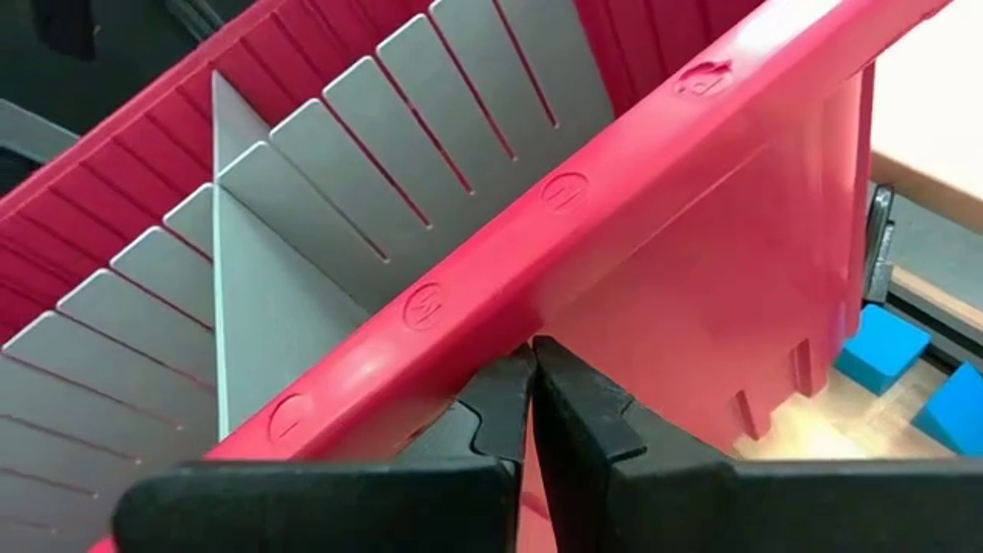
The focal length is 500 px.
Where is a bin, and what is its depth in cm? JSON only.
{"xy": [507, 169], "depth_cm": 28.2}
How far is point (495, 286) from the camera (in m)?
0.092
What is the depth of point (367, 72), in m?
0.220
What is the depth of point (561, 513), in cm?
7.8
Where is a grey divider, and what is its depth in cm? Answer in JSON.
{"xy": [155, 261], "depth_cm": 21.1}
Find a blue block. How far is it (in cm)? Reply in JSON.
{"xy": [879, 354], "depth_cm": 24.9}
